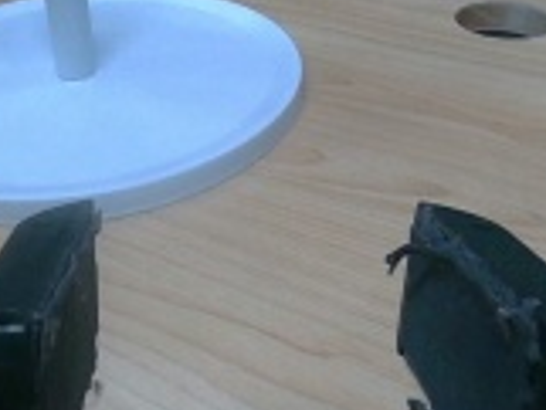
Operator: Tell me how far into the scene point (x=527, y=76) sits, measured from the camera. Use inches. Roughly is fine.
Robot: Around 14 inches
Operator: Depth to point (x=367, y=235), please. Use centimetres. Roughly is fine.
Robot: Around 26 centimetres
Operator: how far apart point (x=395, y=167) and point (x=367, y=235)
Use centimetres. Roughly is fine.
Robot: Around 5 centimetres
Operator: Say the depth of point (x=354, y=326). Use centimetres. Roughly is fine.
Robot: Around 23 centimetres
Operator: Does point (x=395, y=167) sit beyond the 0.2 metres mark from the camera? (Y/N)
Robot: Y
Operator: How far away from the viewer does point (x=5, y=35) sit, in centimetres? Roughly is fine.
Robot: Around 38 centimetres
